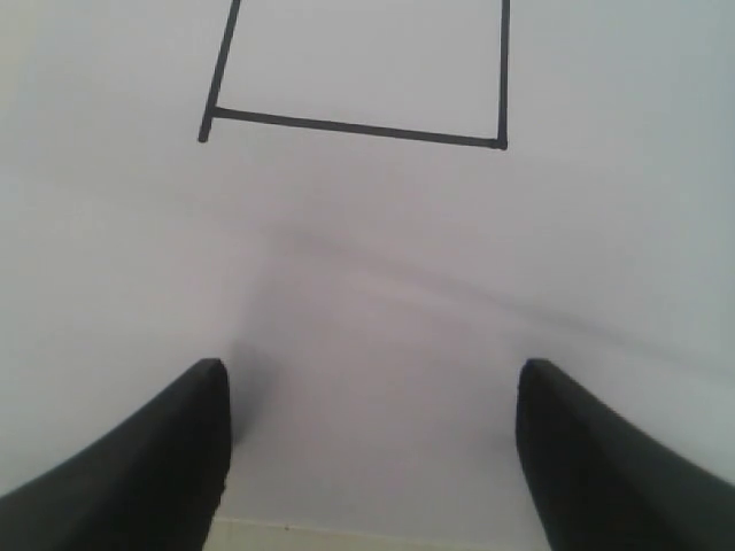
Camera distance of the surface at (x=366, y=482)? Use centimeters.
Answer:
12.8 centimeters
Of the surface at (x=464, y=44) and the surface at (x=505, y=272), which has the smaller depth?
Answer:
the surface at (x=505, y=272)
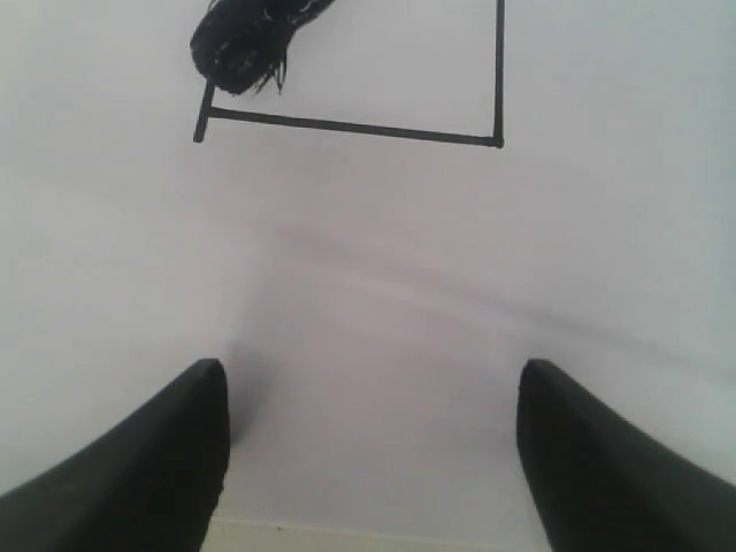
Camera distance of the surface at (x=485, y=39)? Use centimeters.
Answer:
17.1 centimeters
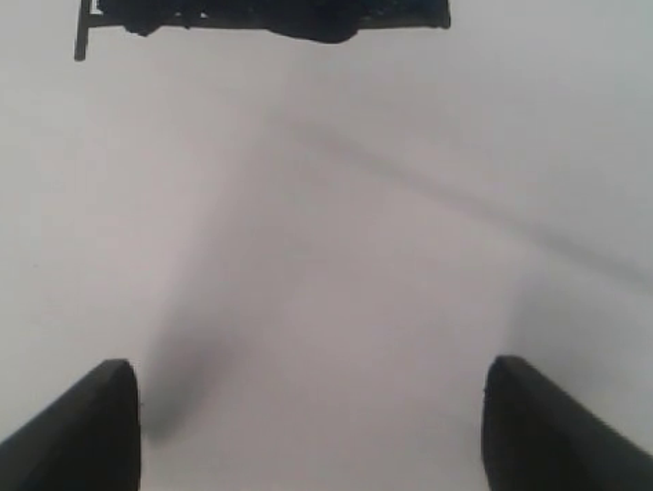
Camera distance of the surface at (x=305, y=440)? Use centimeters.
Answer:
13.0 centimeters
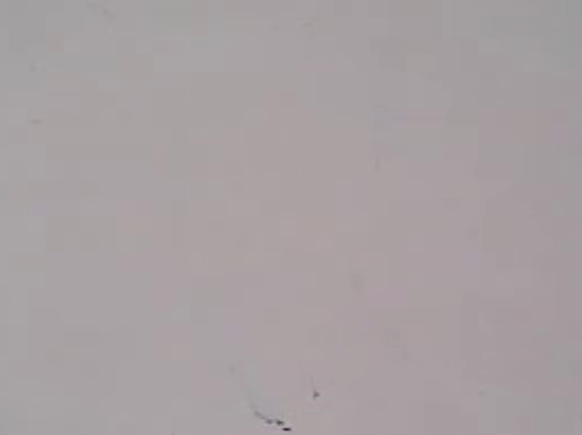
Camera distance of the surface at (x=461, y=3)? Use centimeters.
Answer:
55.0 centimeters
